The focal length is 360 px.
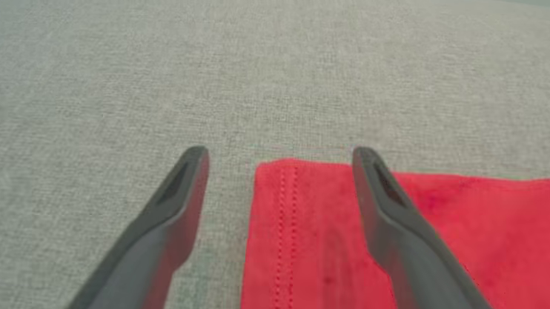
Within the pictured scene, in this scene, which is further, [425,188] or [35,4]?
[35,4]

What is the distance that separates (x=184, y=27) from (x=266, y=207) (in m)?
0.159

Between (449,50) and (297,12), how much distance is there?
11.1 cm

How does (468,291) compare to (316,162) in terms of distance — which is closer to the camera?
(468,291)

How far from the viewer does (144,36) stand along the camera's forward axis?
238mm

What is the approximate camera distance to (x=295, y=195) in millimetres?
152

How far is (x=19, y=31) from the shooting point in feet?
0.802

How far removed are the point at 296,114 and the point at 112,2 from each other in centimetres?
18.9

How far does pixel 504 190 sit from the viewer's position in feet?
0.523

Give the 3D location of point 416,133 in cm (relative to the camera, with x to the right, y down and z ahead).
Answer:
(7.4, -1.2, 18.7)

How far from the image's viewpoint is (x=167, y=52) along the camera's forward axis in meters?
0.225

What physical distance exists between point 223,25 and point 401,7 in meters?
0.147

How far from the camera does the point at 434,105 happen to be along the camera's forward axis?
201 millimetres

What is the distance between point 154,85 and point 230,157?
7.1 centimetres

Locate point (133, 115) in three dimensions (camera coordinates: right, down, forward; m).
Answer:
(-0.075, -0.021, 0.188)

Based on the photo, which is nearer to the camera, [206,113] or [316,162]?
[316,162]

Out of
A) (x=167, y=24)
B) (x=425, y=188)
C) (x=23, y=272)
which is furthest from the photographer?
(x=167, y=24)

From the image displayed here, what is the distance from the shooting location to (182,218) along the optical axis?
0.082 metres

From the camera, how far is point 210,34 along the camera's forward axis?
24.2 centimetres

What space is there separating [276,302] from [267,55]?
0.497ft

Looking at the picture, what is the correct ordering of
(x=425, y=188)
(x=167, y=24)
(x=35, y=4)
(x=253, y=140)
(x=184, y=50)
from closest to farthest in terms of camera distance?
(x=425, y=188)
(x=253, y=140)
(x=184, y=50)
(x=167, y=24)
(x=35, y=4)

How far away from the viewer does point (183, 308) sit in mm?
129

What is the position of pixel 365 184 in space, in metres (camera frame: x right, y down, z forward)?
(0.023, 0.007, 0.093)
